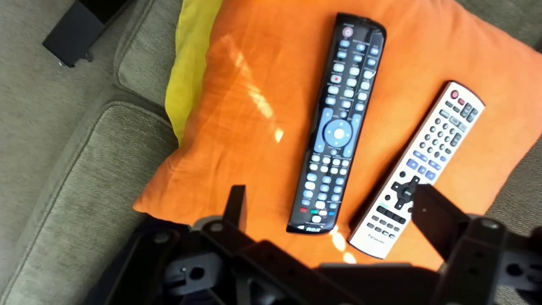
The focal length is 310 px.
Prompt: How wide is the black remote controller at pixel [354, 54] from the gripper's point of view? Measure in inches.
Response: roughly 1.7 inches

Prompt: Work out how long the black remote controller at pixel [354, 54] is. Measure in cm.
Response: roughly 20.0 centimetres

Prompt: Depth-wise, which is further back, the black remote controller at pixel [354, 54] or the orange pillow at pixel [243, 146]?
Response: the orange pillow

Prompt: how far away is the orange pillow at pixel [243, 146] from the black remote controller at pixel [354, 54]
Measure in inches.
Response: roughly 5.3 inches

